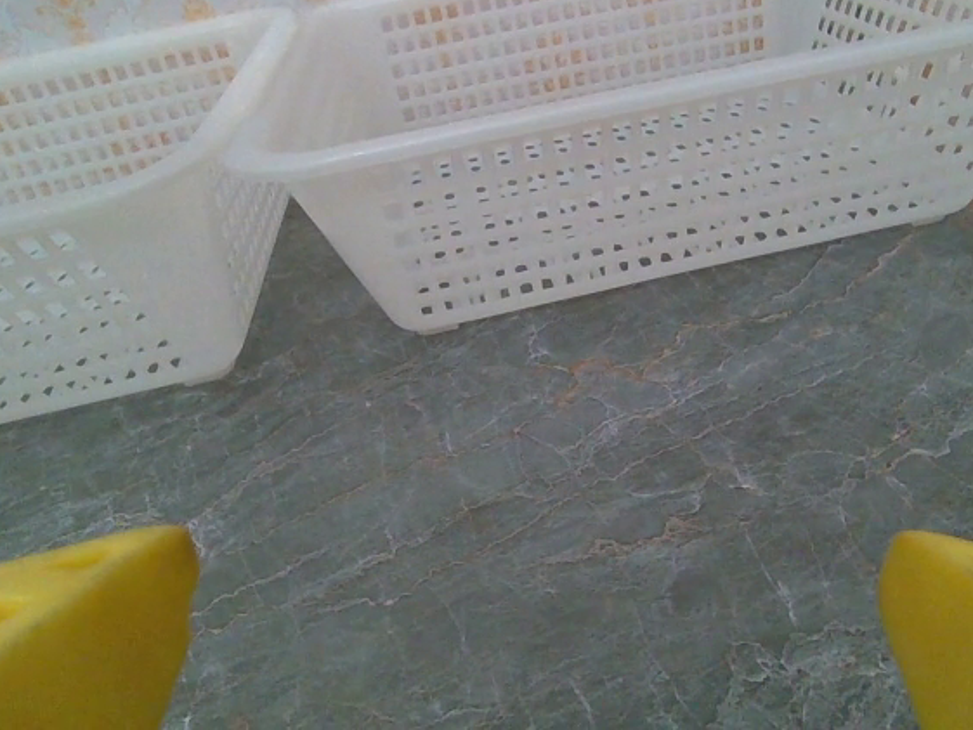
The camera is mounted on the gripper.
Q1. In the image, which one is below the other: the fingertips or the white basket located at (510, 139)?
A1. the fingertips

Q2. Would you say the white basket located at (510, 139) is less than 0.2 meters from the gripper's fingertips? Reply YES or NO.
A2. YES

